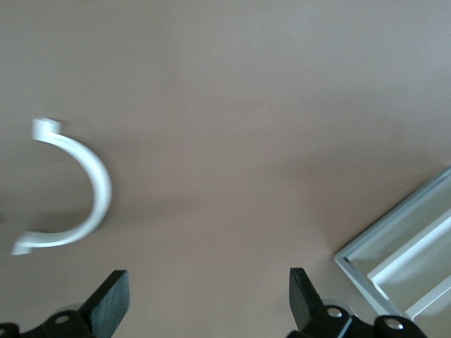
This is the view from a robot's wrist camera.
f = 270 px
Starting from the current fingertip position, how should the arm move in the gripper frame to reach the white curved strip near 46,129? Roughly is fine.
left 22 cm, then up 10 cm, then forward 19 cm
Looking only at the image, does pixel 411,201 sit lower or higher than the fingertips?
higher
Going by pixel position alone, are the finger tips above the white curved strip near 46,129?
no
